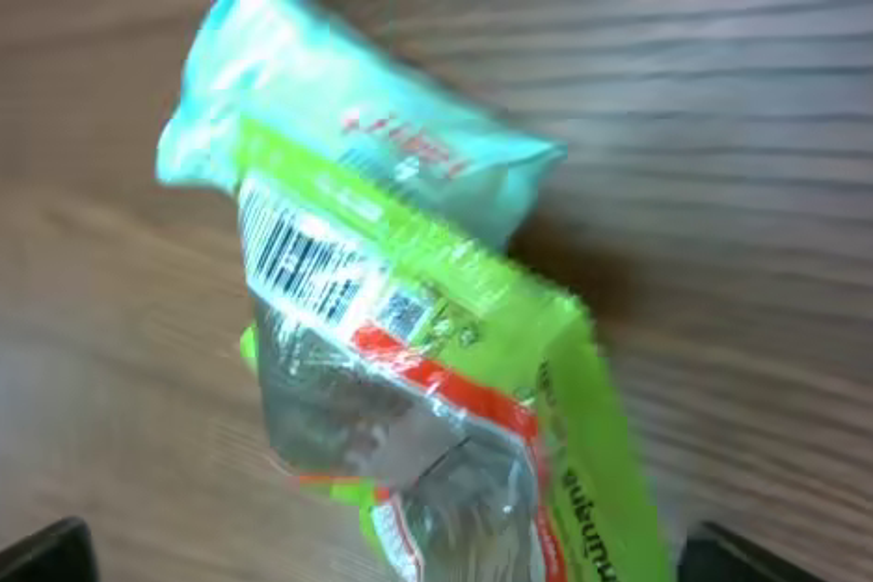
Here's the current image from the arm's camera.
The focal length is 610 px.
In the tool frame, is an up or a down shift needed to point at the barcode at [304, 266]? up
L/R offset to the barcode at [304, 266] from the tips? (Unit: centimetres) left by 2.1
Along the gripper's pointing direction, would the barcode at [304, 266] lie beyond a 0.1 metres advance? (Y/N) N.
